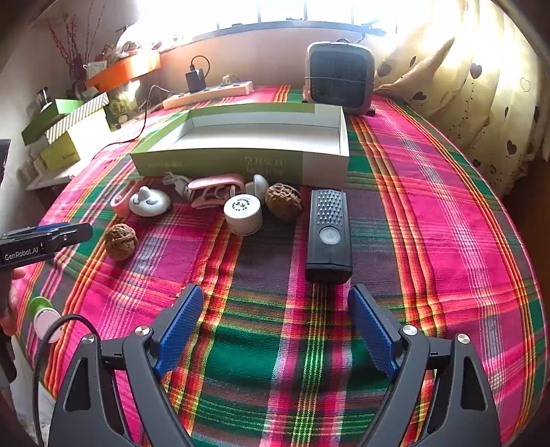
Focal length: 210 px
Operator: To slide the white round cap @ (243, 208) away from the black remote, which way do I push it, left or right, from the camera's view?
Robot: left
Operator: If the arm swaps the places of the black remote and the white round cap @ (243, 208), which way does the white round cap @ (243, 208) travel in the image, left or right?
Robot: right
